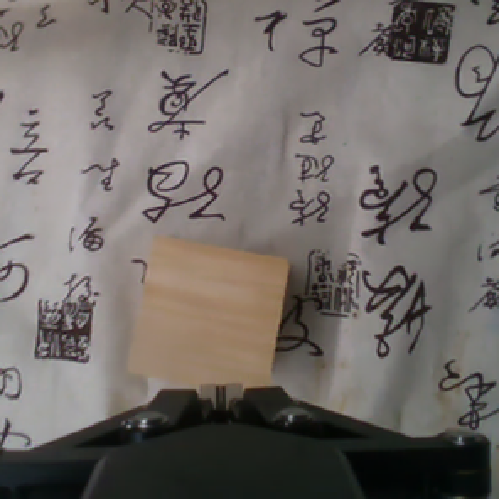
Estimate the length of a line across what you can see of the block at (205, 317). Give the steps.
True size ≈ 5.9 cm
Endpoints: (140, 306), (278, 330)
Size in the image = √((278 − 140)² + (330 − 306)²) = 140 px
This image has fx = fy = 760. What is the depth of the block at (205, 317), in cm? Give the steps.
Depth = focal length × true size / size in the image = 760 × 5.9 / 140 = 32.0 cm
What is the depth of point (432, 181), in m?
0.375
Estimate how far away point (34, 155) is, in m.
0.380
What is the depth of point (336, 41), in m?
0.385
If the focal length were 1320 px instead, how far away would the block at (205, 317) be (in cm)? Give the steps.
Depth = focal length × true size / size in the image = 1320 × 5.9 / 140 = 55.6 cm
